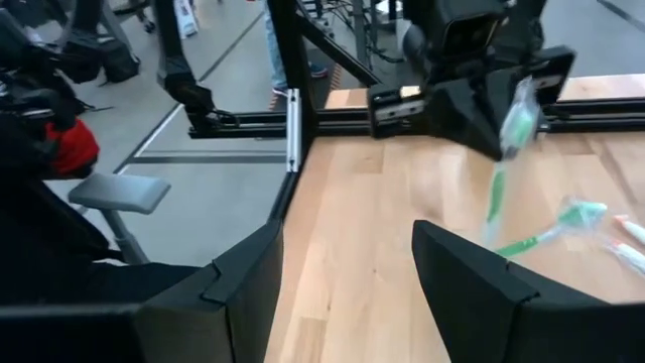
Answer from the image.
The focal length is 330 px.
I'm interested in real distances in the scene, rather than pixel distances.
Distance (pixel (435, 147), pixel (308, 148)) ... 234 millimeters
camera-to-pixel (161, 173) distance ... 2091 millimeters
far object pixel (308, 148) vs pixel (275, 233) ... pixel (308, 148)
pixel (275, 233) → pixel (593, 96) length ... 745 millimeters
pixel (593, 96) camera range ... 600 millimeters
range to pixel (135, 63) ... 3473 millimeters
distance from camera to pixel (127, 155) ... 2309 millimeters
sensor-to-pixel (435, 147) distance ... 575 millimeters
